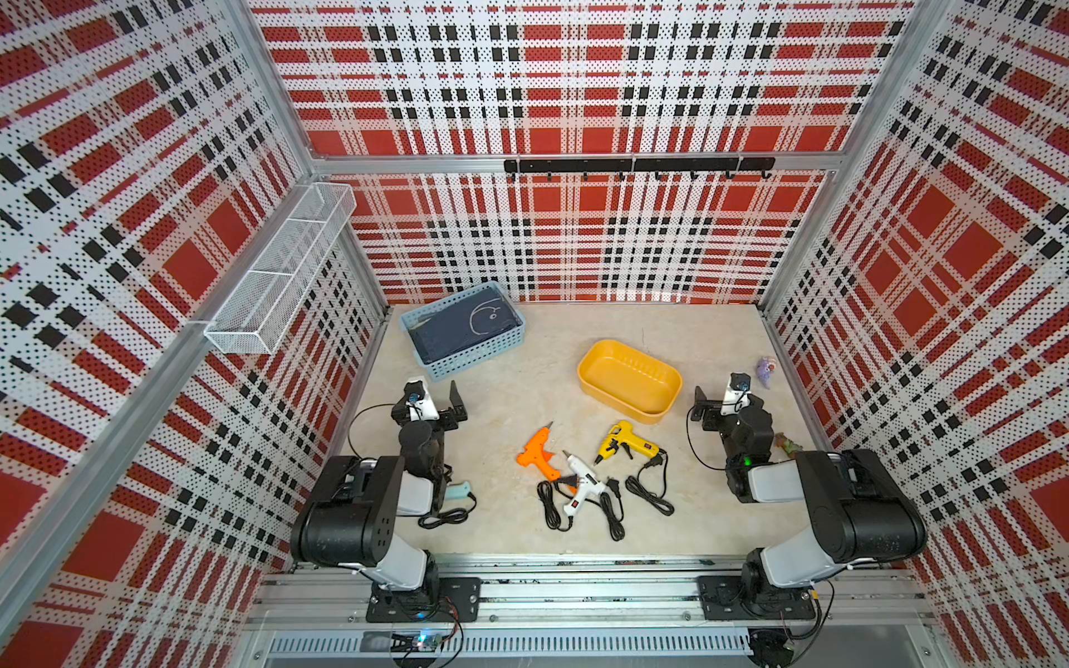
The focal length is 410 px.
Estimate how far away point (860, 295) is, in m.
0.906
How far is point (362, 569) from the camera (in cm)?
50.8
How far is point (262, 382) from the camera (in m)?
0.780
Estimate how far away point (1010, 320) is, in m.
0.604
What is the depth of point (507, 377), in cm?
107.0
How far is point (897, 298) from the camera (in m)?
0.806
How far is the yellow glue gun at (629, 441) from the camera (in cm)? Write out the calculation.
Edges: (627, 421), (631, 461)
True size ≈ 9.3 cm
Apparent size = √((631 − 627)² + (461 − 421)²) = 40 px
Distance from the camera = focal length × true size ÷ apparent size = 410 × 9.3 ÷ 40 = 95.3 cm
